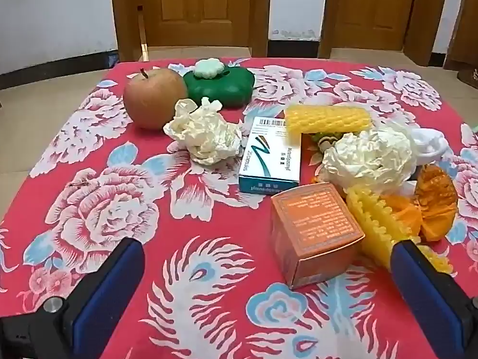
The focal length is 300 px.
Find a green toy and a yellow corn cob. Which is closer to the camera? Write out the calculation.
Green toy: pixel (231, 84), depth ~ 34.4 cm
Yellow corn cob: pixel (303, 119), depth ~ 25.6 cm
Comparison: 25.6 < 34.4
Closer: yellow corn cob
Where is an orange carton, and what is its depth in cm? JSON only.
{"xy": [316, 236], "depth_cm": 16.3}
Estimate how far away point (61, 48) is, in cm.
153.2
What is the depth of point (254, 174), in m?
0.234
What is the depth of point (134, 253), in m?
0.096
